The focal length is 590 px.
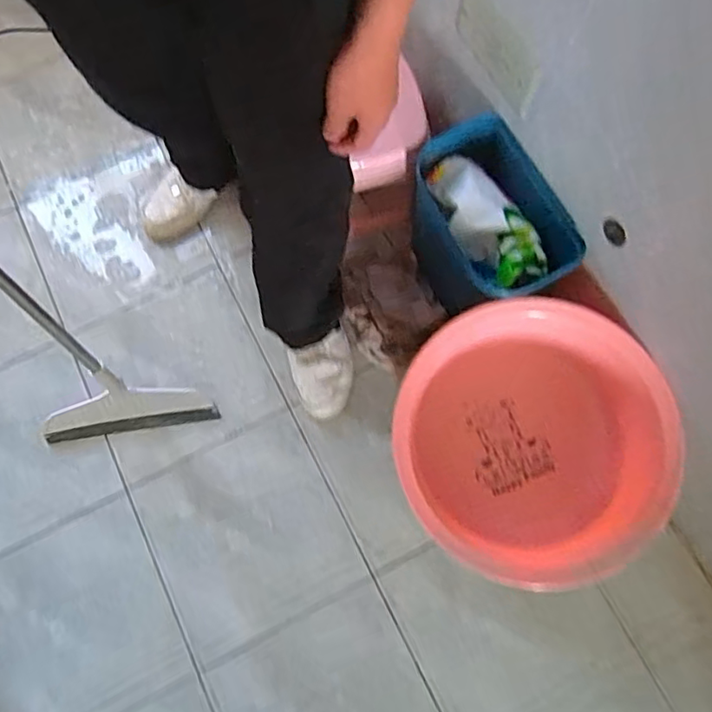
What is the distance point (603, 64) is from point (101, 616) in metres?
1.004

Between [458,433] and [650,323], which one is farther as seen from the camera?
[458,433]

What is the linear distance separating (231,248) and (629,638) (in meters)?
0.886

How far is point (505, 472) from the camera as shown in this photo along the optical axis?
902 millimetres

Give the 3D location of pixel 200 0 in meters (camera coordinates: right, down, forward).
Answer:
(-0.130, -0.297, 0.476)

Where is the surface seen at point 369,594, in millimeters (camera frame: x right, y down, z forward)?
(19, 366, 930)

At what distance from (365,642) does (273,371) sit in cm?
44.3

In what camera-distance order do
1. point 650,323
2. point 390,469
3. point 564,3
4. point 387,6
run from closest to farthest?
point 387,6
point 564,3
point 650,323
point 390,469

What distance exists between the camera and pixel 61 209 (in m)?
1.075

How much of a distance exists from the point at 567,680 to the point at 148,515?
679 mm

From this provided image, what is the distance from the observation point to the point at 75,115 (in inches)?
44.69

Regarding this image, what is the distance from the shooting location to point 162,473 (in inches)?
38.28

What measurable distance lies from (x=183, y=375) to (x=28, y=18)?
2.757 feet

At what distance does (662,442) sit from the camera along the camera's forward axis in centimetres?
81.8

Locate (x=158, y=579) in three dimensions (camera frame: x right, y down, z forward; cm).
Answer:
(-31.0, 34.9, 93.0)

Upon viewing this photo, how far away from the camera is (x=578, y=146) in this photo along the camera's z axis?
0.720 metres

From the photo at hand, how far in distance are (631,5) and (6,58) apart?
1.164 meters

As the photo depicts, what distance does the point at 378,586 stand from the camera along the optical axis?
93.3 centimetres

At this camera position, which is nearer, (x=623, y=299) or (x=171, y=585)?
(x=623, y=299)

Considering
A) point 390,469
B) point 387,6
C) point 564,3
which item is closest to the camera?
point 387,6

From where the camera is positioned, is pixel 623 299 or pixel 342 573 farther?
pixel 342 573

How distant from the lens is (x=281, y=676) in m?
0.898

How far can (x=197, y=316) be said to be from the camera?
104.5cm
